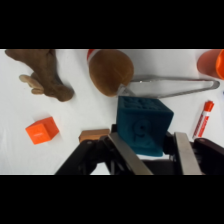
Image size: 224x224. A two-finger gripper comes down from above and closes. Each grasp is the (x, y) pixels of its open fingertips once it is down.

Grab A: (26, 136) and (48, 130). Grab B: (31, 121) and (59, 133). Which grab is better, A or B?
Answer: B

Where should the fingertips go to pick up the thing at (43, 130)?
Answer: [[32, 118], [53, 141]]

